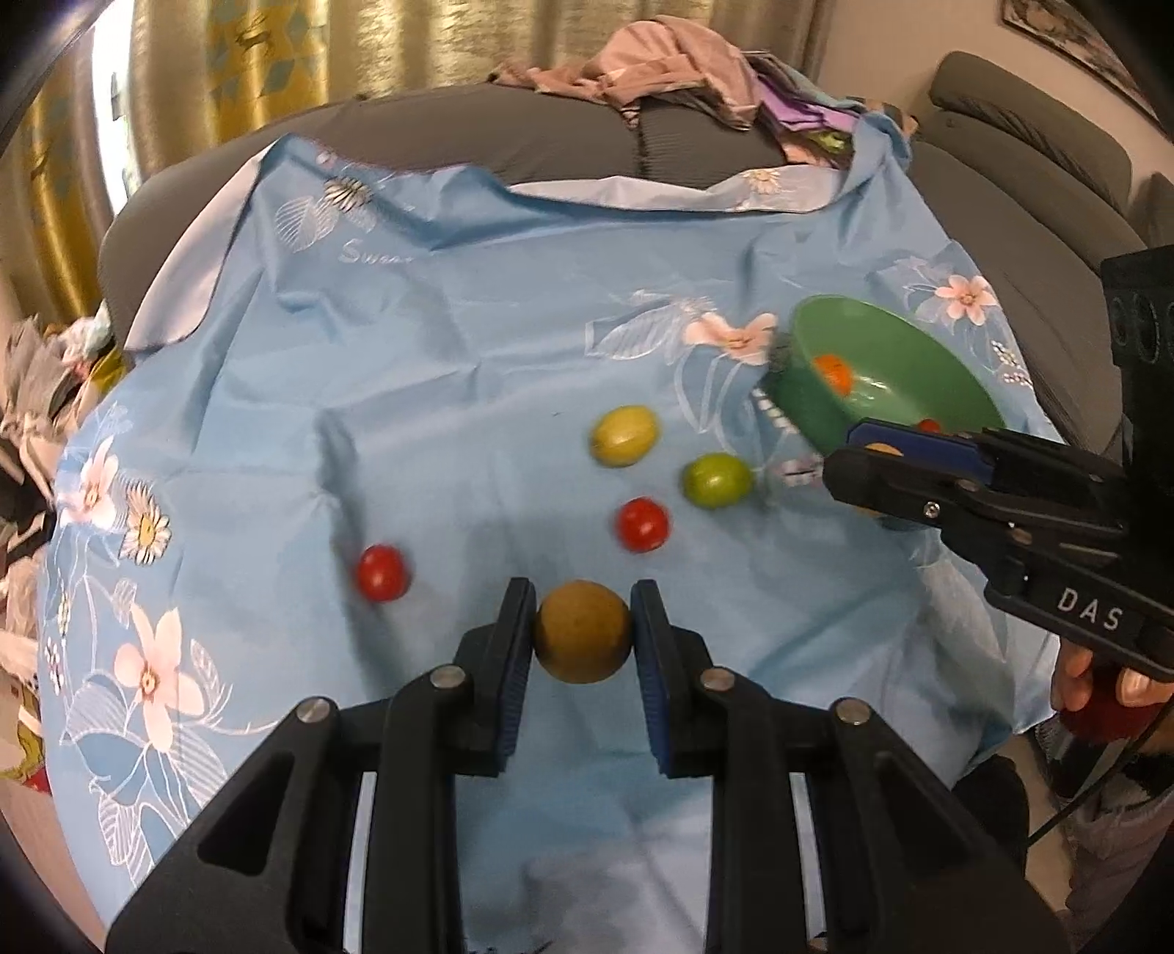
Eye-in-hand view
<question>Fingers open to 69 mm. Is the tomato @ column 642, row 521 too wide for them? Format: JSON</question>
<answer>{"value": false}</answer>
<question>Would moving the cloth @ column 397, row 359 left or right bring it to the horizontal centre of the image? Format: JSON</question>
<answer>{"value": "right"}</answer>
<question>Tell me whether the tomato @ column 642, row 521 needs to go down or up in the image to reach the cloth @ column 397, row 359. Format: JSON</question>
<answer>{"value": "up"}</answer>
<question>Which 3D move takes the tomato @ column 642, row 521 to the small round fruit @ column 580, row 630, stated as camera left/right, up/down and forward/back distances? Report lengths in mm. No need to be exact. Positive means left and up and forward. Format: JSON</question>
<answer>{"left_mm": 30, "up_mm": -14, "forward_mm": -131}</answer>
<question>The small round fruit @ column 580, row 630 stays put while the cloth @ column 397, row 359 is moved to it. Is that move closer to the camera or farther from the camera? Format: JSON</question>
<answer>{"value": "closer"}</answer>
